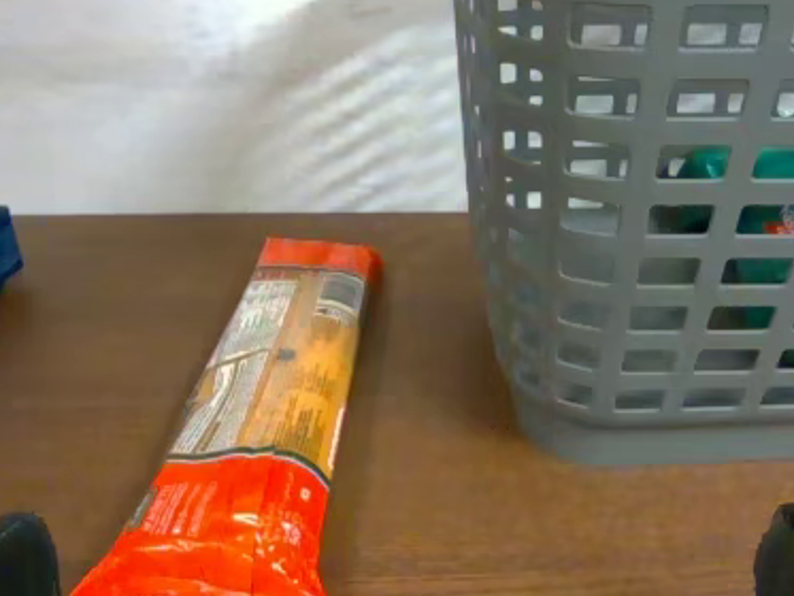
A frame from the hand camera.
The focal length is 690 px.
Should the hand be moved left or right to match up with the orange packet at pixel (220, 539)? left
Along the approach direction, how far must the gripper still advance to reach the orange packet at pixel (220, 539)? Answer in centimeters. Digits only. 12.7
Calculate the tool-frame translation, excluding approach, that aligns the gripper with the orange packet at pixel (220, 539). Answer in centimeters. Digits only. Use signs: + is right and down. (-7.7, 12.5)
